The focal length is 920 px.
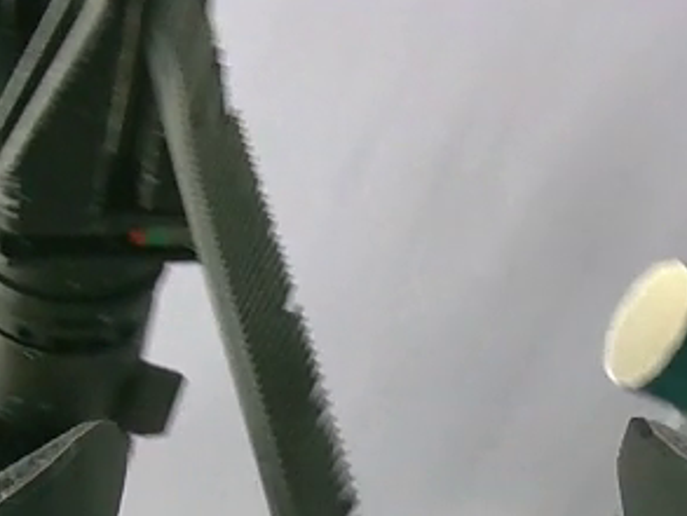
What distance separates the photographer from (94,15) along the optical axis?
17.5cm

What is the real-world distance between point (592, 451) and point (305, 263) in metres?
0.286

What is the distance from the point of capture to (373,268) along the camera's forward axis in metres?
0.713

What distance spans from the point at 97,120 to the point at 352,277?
527 millimetres

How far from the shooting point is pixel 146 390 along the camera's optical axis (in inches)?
12.34

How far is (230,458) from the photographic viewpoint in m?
0.717

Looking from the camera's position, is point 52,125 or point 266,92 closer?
point 52,125

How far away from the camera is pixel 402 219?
0.709 metres

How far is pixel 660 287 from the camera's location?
561 millimetres

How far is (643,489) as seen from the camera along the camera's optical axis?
0.133m

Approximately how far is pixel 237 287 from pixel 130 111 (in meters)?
0.074

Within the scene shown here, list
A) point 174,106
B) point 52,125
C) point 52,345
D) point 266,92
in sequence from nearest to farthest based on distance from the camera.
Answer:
1. point 174,106
2. point 52,125
3. point 52,345
4. point 266,92

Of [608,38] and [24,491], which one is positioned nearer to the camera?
[24,491]

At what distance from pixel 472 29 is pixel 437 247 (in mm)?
166

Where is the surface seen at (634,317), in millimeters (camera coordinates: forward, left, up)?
(580, -187, -38)

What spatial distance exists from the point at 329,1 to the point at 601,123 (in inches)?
8.98

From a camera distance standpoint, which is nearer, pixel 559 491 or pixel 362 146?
pixel 362 146

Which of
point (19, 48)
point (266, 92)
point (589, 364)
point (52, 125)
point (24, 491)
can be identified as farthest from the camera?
point (589, 364)

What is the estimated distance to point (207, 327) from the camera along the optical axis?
2.291 ft

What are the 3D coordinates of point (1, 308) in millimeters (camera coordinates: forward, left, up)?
(265, 97, -15)

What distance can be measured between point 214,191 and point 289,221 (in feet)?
1.834

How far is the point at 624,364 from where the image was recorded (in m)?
0.562

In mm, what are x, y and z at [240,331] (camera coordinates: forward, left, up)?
(129, 14, -10)
